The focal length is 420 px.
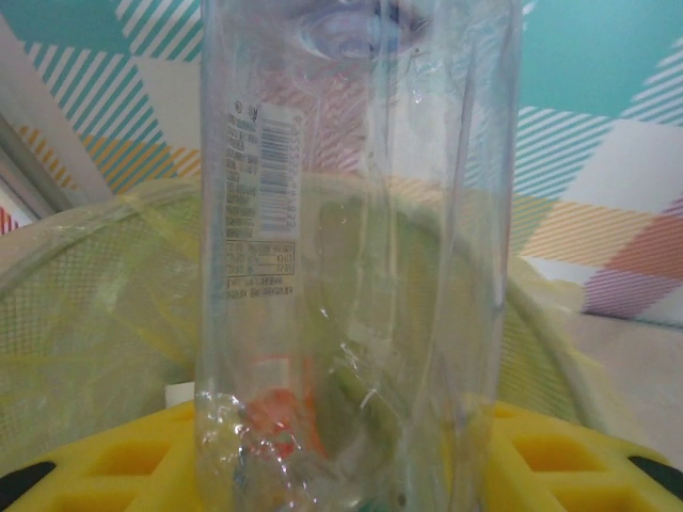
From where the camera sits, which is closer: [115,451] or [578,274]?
[115,451]

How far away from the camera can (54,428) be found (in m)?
0.213

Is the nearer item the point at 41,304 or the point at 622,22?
the point at 41,304

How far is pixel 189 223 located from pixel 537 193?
0.290 metres

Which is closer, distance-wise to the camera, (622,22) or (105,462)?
(105,462)

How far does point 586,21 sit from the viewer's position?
0.787 feet

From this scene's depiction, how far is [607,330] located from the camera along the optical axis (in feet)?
1.572

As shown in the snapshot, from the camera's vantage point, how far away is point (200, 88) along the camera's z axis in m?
0.314

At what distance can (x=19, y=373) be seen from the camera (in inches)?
7.28

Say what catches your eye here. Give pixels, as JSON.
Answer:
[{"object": "clear bottle", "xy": [352, 267]}, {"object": "barcode", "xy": [275, 133]}]

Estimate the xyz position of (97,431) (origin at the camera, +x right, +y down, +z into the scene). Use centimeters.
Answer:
(-14.3, 10.5, 25.0)

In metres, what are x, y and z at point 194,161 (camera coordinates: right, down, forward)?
(-0.131, -0.089, 0.390)

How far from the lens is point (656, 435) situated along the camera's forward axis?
41.9 cm

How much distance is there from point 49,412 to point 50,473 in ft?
0.610

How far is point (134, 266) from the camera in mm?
214

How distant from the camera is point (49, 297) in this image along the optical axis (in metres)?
0.186

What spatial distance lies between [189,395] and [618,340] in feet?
1.511

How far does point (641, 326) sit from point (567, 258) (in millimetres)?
154
